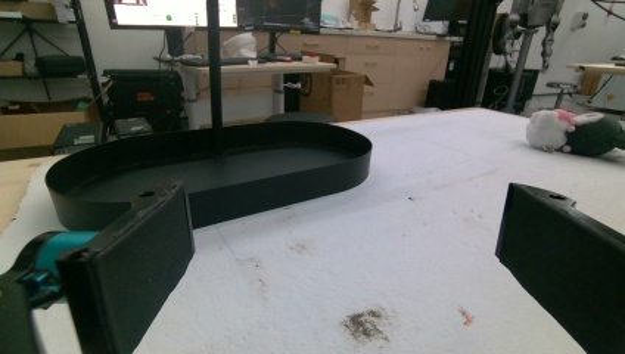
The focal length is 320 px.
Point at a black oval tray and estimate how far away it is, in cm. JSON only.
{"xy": [213, 173], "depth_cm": 33.1}
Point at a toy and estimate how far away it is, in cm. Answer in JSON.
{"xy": [578, 133], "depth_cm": 42.4}
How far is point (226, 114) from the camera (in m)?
1.920
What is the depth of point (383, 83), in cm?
308.3
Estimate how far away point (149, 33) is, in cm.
264.2
